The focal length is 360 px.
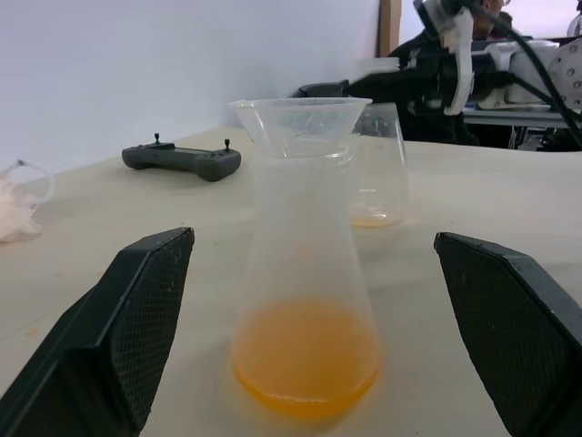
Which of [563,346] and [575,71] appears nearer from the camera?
[563,346]

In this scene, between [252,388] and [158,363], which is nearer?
[158,363]

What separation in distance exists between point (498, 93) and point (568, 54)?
0.055 meters

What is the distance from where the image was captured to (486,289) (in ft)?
0.251

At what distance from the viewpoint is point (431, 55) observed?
29.8cm

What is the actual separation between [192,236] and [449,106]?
0.280 meters

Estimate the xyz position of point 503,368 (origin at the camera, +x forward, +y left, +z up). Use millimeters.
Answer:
(70, -42, -29)

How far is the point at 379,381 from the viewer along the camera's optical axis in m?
0.192

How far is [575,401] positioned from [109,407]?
7.6cm

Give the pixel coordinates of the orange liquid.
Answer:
[305, 363]

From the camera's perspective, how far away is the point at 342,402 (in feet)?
0.593

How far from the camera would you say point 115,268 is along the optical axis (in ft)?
0.226

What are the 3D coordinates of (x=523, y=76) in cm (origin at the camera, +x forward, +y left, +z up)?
(31.1, -20.5, 12.7)

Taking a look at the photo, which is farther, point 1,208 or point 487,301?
point 1,208

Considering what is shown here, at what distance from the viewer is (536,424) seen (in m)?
0.062

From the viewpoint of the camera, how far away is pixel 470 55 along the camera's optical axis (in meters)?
0.290

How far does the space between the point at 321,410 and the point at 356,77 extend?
10.78 inches

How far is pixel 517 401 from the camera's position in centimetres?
6.6
